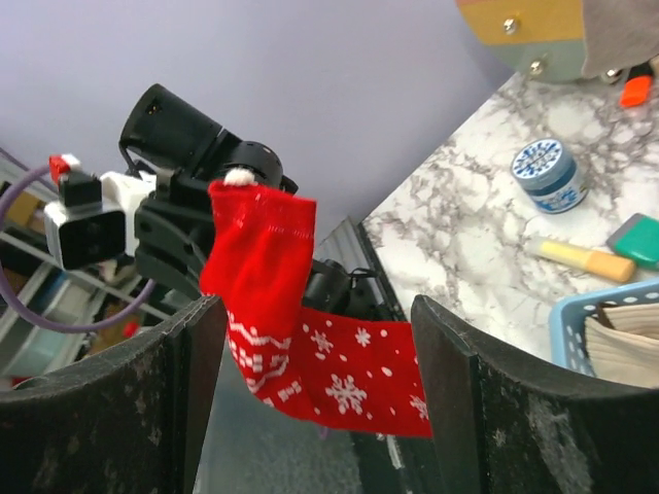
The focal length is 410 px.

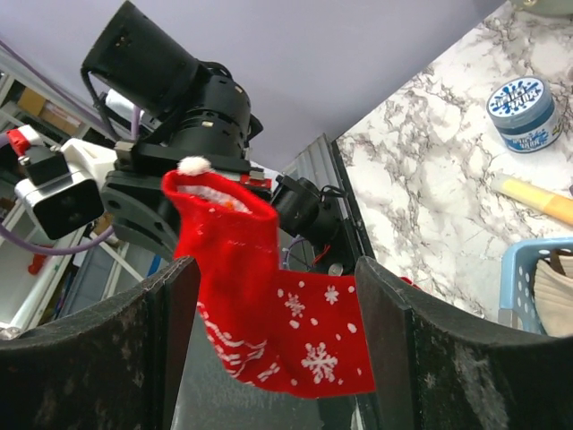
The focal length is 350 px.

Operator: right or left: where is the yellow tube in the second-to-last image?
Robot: right
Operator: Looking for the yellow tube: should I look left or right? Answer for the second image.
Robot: right
